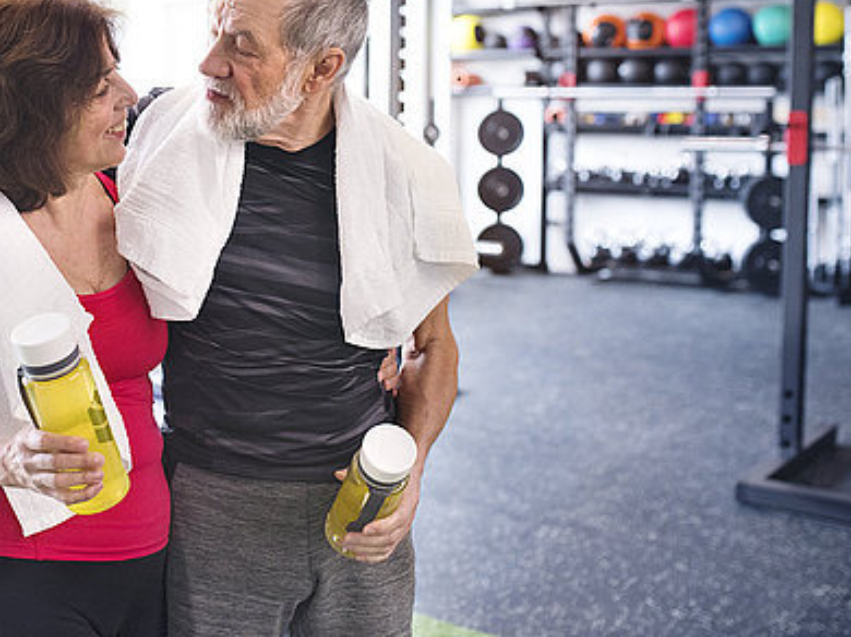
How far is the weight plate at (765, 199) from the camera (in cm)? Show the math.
Edges: (765, 174), (765, 232)
Physical size ≈ 35.1 cm
Apparent size = 232 − 174 = 58 px
Focal length ≈ 1130 px
Depth = focal length × physical size ÷ apparent size = 1130 × 35.1 ÷ 58 = 683.8 cm
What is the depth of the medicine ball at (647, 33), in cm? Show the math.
Edges: (625, 30), (665, 30)
Physical size ≈ 29.6 cm
Apparent size = 665 − 625 = 40 px
Depth = focal length × physical size ÷ apparent size = 1130 × 29.6 ÷ 40 = 836.2 cm
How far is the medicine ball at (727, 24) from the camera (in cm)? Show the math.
Edges: (708, 27), (751, 27)
Physical size ≈ 30.0 cm
Apparent size = 751 − 708 = 43 px
Depth = focal length × physical size ÷ apparent size = 1130 × 30.0 ÷ 43 = 788.4 cm
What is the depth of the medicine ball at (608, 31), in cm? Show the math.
Edges: (584, 32), (626, 31)
Physical size ≈ 30.8 cm
Apparent size = √((626 − 584)² + (32 − 31)²) = 42 px
Depth = focal length × physical size ÷ apparent size = 1130 × 30.8 ÷ 42 = 828.7 cm
